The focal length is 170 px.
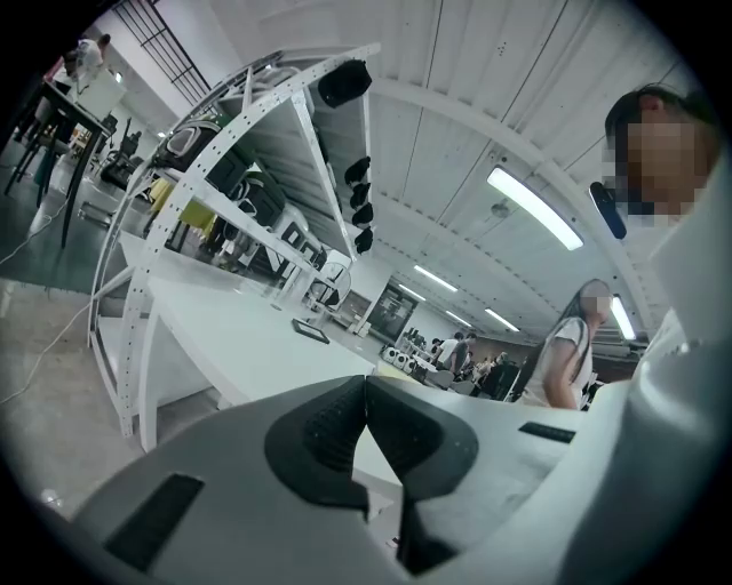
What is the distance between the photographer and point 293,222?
3.305 ft

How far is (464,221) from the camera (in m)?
2.359

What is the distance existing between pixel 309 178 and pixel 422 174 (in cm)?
184.7

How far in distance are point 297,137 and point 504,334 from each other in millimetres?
6491

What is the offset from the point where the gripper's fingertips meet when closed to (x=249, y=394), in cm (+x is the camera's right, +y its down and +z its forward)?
(-18.6, 10.7, 10.8)

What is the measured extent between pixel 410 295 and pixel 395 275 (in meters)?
0.773

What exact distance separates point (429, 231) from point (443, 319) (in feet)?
10.923

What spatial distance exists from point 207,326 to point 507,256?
3.510 metres

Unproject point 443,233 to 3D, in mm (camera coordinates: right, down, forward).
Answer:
(1417, -1054, 2850)

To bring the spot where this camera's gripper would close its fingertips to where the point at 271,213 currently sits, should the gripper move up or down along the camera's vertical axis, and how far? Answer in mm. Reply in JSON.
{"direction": "up", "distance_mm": 470}

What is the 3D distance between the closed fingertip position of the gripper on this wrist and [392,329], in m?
5.292

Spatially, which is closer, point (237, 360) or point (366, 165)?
point (237, 360)

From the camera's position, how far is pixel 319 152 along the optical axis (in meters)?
0.626

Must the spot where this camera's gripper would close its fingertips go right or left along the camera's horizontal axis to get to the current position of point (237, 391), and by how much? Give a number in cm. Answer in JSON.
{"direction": "left", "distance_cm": 20.7}

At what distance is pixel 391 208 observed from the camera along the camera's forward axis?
2.961 meters

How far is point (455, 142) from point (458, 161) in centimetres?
24.6

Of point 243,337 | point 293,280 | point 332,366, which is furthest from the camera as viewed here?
point 293,280

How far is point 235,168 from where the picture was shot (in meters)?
0.501

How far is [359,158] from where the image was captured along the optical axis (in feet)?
3.362

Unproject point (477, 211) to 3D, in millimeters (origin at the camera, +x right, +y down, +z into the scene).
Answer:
(1587, -1128, 2038)

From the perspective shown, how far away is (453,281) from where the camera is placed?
446.6 centimetres

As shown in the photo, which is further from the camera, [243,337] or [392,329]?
[392,329]

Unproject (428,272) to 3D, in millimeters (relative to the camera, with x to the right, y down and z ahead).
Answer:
(1556, -481, 4020)

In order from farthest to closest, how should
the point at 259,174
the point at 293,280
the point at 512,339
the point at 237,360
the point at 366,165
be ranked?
the point at 512,339 > the point at 293,280 > the point at 366,165 > the point at 259,174 > the point at 237,360

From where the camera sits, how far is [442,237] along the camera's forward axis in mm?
2883

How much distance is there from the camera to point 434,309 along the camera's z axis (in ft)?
17.468

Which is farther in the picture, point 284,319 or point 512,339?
point 512,339
